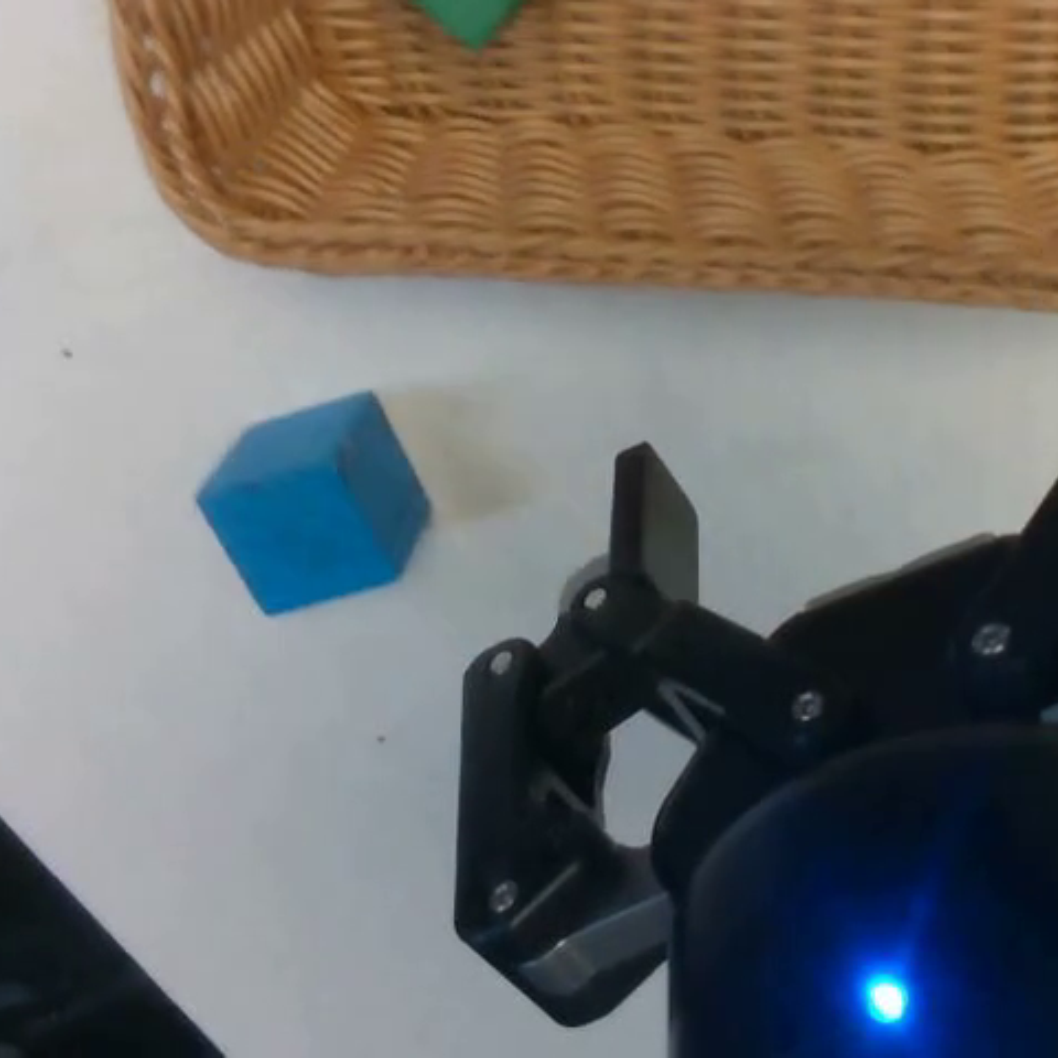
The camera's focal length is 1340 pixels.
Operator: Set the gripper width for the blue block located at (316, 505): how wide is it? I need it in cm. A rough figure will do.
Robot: around 7 cm
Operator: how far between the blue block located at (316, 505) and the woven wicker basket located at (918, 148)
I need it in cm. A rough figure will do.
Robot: around 21 cm
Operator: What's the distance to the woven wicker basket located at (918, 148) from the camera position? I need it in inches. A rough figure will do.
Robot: around 15 in
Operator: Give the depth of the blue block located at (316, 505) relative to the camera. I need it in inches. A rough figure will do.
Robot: around 16 in
